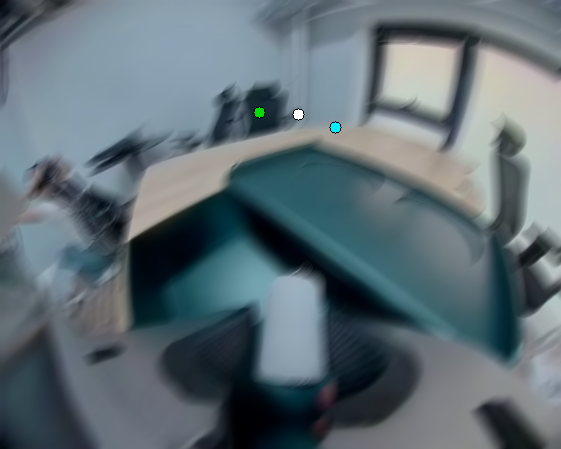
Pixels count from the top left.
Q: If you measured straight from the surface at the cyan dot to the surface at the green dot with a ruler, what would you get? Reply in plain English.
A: distance from the surface at the cyan dot to the surface at the green dot is roughly 136 cm
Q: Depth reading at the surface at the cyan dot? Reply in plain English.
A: From the lens, the surface at the cyan dot is about 71 cm away.
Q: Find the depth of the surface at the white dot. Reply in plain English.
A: The distance between the camera and the surface at the white dot comes out to 172 cm.
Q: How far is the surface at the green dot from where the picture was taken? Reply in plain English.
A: The range from the camera to the surface at the green dot is 164 cm.
